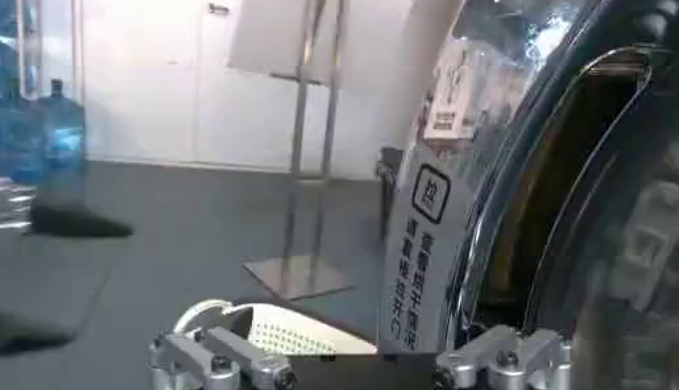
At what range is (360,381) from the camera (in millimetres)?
130

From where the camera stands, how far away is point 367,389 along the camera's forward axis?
0.416 feet

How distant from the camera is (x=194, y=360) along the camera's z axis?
0.127 metres

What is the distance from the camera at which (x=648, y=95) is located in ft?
0.502

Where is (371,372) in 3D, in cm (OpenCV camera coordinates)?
(1.0, 5.6, 13.4)

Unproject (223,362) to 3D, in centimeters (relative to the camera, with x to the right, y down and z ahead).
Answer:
(-3.5, 5.0, 12.6)

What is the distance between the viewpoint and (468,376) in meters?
0.124

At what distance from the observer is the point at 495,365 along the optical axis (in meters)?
0.127

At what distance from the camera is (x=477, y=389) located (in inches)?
4.97

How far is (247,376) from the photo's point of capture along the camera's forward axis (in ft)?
0.424

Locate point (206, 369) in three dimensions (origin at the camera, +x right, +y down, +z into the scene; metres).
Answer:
(-0.039, 0.051, 0.123)

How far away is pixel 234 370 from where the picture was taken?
125mm
